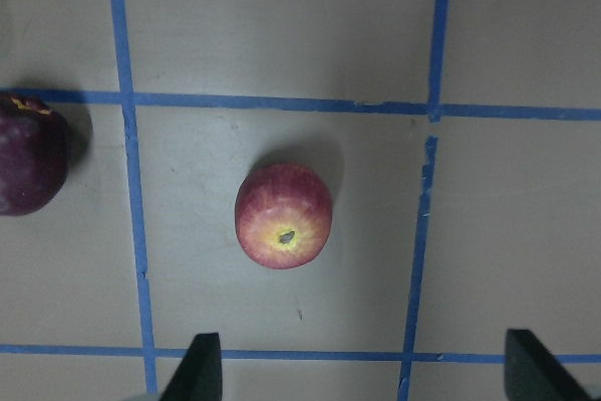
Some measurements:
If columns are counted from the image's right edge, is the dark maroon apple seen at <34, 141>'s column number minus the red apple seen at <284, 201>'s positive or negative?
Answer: Positive
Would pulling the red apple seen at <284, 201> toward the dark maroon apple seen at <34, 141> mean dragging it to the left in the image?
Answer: Yes
